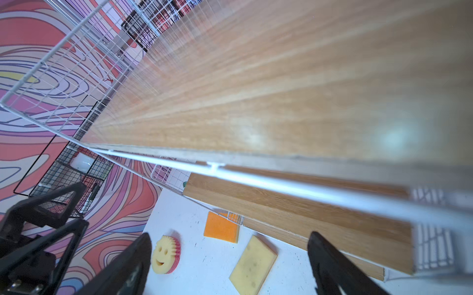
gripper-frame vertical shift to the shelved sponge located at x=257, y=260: Down: 33.0 centimeters
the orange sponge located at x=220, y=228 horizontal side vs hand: Left
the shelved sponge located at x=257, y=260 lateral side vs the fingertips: Right
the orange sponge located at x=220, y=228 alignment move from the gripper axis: Left: 1.4 centimeters; down: 33.9 centimeters
